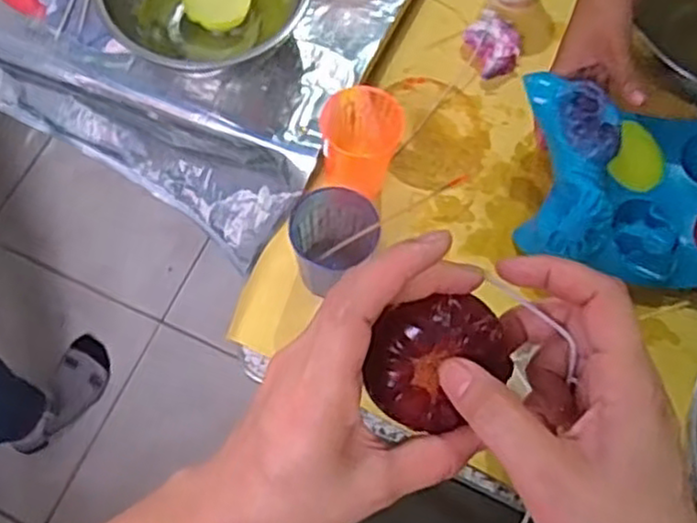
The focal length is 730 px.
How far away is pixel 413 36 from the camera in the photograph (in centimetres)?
74.9

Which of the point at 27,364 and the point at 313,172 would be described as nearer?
the point at 313,172

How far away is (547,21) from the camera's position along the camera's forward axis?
2.466 feet

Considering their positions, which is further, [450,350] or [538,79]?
[538,79]

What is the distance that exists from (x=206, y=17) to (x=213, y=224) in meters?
0.199

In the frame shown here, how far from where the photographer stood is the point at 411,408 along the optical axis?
308mm

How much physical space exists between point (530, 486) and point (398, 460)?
2.13 inches

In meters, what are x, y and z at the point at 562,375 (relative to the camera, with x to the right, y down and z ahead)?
(0.095, 0.051, 0.333)

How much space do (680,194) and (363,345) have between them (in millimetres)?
487

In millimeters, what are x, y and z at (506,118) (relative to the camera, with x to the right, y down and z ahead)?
(154, -140, 715)

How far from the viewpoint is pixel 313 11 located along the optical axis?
0.702 m

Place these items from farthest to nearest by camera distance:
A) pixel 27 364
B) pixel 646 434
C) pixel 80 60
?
pixel 27 364 > pixel 80 60 > pixel 646 434

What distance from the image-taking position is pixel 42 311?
1326 millimetres

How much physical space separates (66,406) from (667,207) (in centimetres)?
100.2

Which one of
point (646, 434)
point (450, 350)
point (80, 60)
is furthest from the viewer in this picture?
point (80, 60)

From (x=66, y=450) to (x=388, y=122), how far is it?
0.911 m

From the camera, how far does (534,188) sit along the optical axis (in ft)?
2.250

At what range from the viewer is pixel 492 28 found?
712 mm

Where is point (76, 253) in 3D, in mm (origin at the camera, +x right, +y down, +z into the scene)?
(-524, -15, 1369)

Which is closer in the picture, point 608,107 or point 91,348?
point 608,107

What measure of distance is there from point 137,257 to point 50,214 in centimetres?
19.5

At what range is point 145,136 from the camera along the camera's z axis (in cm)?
72.9

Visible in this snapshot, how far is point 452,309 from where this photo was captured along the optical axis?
1.009 feet
